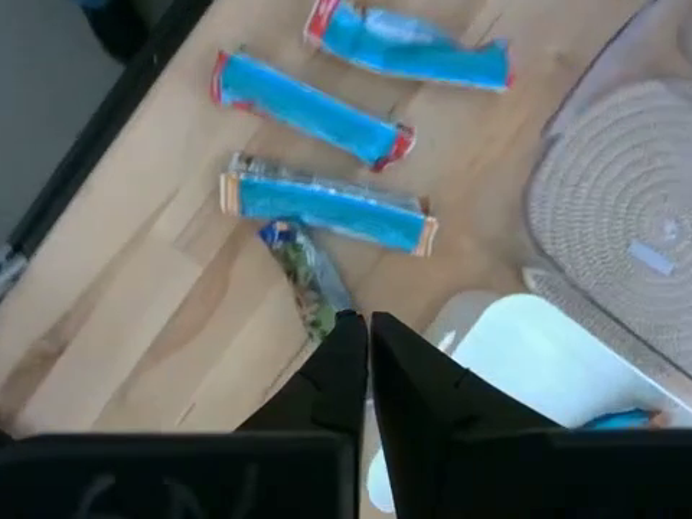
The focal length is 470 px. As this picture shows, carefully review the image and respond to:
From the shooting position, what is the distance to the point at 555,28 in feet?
1.000

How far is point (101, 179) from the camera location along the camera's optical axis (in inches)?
11.80

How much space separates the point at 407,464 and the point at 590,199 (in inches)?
11.13

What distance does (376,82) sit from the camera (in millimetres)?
302

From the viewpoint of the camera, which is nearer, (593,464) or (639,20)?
(593,464)

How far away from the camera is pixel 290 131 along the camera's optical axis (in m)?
0.302

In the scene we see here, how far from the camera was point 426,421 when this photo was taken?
6.9 centimetres

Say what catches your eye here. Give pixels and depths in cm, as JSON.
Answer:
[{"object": "blue bars", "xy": [327, 209], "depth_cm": 28.7}]

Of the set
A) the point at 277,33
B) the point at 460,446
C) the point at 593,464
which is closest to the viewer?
the point at 593,464

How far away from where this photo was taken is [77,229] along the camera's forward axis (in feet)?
0.990

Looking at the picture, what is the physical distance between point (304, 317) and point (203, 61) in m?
0.176

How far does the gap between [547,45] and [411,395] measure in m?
0.306

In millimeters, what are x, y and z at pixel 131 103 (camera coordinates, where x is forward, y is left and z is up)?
(297, 138, 101)

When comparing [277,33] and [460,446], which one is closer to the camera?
[460,446]

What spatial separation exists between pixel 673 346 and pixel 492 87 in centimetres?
21.2

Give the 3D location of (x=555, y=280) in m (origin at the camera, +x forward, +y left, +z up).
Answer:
(0.312, -0.138, -0.014)

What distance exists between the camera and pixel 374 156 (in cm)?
28.9

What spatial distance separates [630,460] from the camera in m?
0.036
